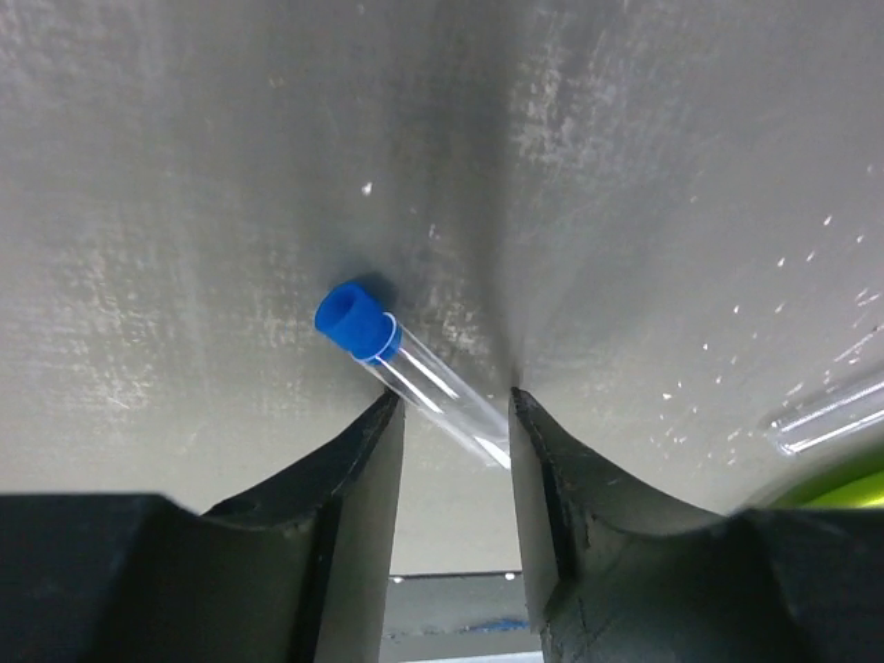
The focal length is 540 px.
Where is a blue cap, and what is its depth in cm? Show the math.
Pixel: (355, 321)
Endpoints: (326, 297), (392, 355)
Span in the image = √((392 − 326)² + (355 − 297)²) = 88 px
Physical span ≈ 2.0 cm
Depth = focal length × physical span / span in the image = 540 × 2.0 / 88 = 12.3 cm
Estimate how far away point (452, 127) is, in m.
0.095
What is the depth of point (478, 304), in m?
0.126
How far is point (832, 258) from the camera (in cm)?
12.9
